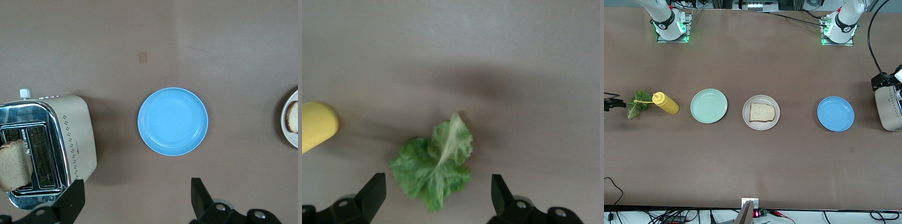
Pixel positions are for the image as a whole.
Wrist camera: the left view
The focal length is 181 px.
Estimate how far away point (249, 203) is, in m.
0.563
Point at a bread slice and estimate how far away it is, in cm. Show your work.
Pixel: (15, 166)
Opposite edges: (16, 140), (16, 189)
Size in pixels = 189 - 140 = 49 px
Actual size ≈ 10.3 cm
Depth = focal length × actual size / size in pixels = 181 × 10.3 / 49 = 38.0 cm
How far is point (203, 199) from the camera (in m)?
0.115
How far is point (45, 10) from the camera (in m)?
0.505
